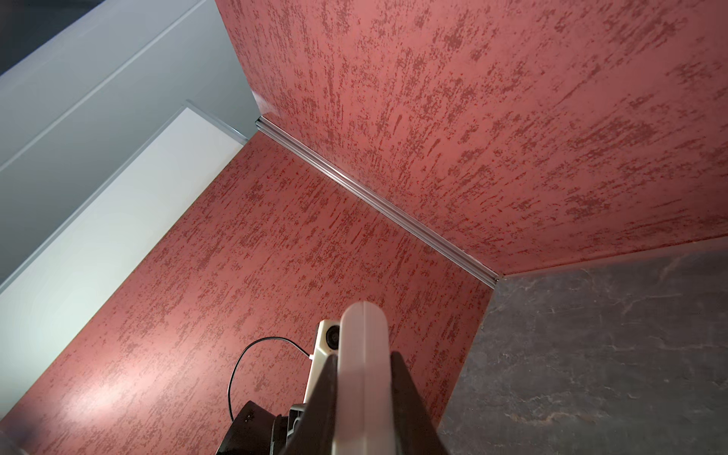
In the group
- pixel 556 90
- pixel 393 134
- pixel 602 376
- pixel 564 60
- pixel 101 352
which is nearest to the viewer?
pixel 564 60

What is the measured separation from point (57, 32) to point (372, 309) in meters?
2.02

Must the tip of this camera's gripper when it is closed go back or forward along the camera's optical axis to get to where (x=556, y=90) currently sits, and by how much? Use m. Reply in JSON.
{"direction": "forward", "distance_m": 0.230}

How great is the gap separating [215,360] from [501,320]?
77.9 centimetres

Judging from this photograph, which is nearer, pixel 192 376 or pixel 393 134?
pixel 393 134

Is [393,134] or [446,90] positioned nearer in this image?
[446,90]

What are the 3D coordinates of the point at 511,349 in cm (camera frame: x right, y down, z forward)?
(34.2, 27.2, 57.7)

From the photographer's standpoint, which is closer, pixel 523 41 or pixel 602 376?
pixel 523 41

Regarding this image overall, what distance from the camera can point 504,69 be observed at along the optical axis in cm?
33.7

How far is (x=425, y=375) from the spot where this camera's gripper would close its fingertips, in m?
0.78

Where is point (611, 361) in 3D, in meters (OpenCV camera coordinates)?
(0.375, 0.195, 0.380)

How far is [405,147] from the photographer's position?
583mm

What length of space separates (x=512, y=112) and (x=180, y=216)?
0.91m

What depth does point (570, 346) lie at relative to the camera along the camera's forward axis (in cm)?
45.2

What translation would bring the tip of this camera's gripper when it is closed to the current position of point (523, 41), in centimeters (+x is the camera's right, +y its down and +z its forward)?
(19.5, -24.9, 20.8)

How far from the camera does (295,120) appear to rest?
2.546ft

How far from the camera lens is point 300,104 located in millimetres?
686

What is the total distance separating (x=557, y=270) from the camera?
1.911 feet

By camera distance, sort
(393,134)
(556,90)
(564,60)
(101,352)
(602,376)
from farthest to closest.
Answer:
(101,352) > (393,134) > (602,376) > (556,90) > (564,60)

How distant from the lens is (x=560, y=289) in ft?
1.78

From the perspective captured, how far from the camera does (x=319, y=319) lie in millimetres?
766

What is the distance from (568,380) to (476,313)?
40.3 cm

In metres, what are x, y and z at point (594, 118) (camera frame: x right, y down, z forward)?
(0.299, -0.122, 0.325)

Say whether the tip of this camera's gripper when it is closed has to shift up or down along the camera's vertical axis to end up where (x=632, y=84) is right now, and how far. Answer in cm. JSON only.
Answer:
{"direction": "up", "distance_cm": 19.0}

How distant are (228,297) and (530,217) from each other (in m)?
0.81

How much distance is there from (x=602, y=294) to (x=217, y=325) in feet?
2.94

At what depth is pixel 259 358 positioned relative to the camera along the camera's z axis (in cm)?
72.1
